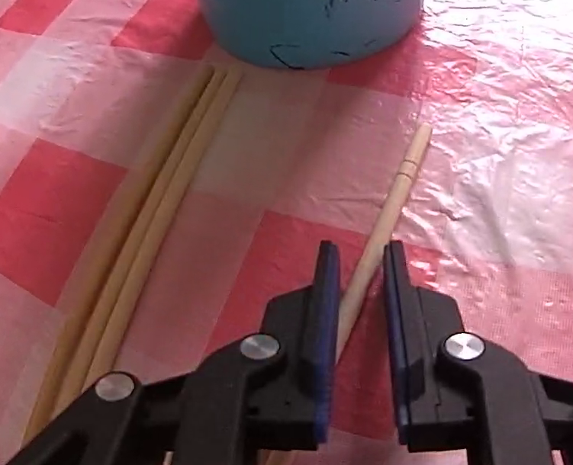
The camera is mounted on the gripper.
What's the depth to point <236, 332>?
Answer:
About 5.2 in.
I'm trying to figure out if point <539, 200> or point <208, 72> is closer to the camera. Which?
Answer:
Point <539, 200>.
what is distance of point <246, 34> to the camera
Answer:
About 6.5 in.
